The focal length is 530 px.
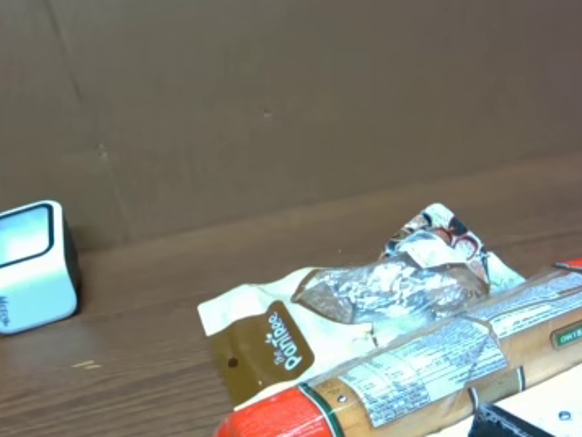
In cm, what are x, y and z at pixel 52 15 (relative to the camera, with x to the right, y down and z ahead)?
(-24.6, -21.1, 52.3)

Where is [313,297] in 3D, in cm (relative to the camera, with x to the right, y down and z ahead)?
(1.6, 6.0, 40.6)

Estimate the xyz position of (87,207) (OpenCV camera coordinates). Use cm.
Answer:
(-24.8, -1.3, 61.5)

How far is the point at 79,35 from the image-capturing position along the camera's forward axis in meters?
0.534

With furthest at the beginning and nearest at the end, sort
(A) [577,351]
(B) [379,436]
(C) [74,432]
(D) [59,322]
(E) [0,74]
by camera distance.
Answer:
(E) [0,74] > (D) [59,322] > (C) [74,432] > (A) [577,351] > (B) [379,436]

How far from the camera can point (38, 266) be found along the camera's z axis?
1.576 ft

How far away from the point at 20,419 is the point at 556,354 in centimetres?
36.4

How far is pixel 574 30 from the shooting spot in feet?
1.912

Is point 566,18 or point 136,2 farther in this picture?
point 566,18

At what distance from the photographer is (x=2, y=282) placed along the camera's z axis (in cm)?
47.1

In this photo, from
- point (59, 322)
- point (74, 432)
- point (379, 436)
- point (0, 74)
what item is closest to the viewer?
point (379, 436)

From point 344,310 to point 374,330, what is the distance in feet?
0.086

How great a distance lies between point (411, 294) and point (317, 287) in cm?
6.9

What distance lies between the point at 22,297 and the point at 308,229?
0.997 feet

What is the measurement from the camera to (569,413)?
0.278 metres

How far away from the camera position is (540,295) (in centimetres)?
31.9

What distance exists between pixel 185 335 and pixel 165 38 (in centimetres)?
30.8

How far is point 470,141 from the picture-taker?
0.621 m

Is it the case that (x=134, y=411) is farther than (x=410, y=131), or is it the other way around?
(x=410, y=131)

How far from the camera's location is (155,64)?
554 millimetres

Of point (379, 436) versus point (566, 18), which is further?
point (566, 18)

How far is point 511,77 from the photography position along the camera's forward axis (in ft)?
1.956

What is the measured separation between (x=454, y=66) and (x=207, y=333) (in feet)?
1.250
